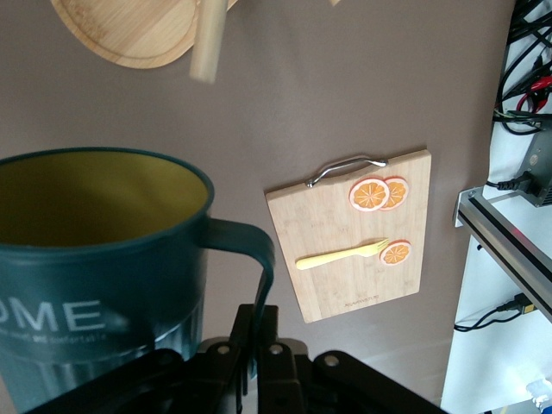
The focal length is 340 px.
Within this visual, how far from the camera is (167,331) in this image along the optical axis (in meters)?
0.116

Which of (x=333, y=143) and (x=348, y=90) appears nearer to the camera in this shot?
(x=348, y=90)

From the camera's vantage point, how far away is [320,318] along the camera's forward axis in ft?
2.198

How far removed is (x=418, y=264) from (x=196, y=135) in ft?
1.492

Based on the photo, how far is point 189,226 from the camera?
0.351 ft

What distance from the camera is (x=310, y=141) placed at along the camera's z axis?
1.435 feet

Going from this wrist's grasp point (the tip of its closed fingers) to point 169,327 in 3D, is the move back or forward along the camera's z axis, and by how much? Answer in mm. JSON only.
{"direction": "back", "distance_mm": 49}

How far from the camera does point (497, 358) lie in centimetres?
100.4

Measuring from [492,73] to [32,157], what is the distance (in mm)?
492

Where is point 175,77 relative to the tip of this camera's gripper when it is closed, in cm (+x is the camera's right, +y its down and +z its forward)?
(-10.1, -20.7, 19.6)

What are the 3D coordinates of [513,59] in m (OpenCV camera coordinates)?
(0.297, -0.191, 0.418)

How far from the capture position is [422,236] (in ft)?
1.860

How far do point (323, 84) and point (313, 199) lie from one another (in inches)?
6.17

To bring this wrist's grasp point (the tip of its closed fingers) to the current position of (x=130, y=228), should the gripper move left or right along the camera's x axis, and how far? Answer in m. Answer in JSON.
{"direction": "left", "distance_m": 0.061}

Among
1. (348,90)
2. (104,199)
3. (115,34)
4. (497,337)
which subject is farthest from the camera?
(497,337)

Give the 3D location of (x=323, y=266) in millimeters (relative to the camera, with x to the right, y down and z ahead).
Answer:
(76, 96, 572)

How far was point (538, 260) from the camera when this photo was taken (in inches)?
16.99

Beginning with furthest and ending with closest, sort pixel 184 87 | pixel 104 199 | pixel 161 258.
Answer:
pixel 184 87
pixel 104 199
pixel 161 258

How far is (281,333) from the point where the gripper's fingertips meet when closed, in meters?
0.582

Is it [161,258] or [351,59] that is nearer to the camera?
[161,258]

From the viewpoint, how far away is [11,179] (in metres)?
0.126

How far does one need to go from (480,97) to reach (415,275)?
33.6 cm

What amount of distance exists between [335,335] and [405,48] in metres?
0.595

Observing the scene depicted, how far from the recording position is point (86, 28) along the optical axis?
1.025 feet

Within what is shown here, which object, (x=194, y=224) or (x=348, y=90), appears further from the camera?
(x=348, y=90)

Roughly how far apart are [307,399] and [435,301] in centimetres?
72.6

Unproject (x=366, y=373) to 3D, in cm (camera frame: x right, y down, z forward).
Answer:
(2.8, 5.2, 10.5)
